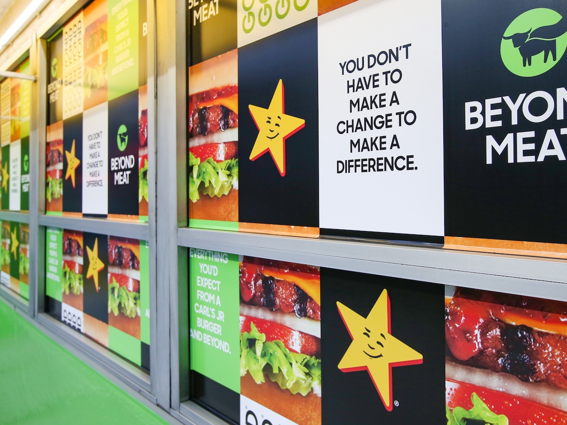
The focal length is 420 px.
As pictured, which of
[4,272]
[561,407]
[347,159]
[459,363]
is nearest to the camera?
[561,407]

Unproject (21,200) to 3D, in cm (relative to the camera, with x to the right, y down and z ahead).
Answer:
(-171, -8, 283)

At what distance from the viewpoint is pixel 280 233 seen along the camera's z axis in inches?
40.7

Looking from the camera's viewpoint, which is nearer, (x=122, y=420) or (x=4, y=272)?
(x=122, y=420)

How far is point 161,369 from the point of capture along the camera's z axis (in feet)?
4.51

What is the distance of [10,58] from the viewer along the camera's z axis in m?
2.81

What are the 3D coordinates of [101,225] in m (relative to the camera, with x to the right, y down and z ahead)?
(-0.73, 0.05, 1.74)

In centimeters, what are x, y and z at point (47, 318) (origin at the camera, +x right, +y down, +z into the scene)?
(-126, 57, 231)

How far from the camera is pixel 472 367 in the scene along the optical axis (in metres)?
0.70

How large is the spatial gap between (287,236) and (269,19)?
21.9 inches

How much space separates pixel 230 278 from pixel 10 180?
8.27 feet

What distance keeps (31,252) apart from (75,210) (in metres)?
0.63

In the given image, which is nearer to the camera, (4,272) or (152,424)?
(152,424)

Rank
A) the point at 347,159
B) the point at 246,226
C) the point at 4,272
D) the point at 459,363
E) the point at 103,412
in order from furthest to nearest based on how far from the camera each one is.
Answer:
the point at 4,272
the point at 103,412
the point at 246,226
the point at 347,159
the point at 459,363

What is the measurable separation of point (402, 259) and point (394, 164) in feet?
0.60

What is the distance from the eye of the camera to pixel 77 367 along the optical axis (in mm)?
1909

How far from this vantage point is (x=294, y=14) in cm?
100

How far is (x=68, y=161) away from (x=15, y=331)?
130 centimetres

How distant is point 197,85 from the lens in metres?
1.33

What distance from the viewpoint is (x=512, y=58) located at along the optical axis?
640mm

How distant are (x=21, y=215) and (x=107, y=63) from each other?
54.4 inches

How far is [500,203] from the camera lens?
2.15ft

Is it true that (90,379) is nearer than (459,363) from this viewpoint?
No
